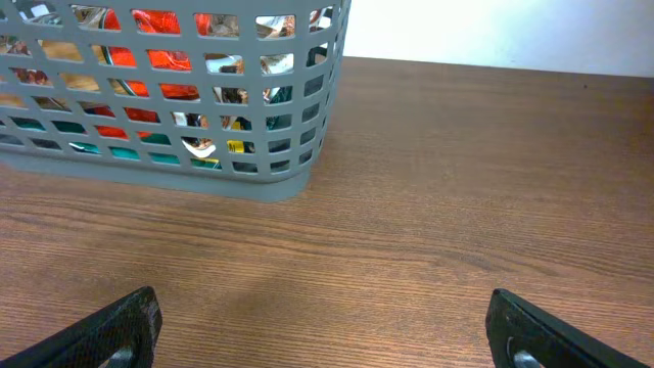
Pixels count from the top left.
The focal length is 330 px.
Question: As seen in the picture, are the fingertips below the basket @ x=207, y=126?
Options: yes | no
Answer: yes

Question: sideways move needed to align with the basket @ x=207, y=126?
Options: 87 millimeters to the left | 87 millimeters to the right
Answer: 87 millimeters to the left

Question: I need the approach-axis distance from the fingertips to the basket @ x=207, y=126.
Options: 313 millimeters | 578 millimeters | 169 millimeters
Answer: 169 millimeters

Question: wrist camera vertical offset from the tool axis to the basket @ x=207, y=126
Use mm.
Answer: 7 millimeters up

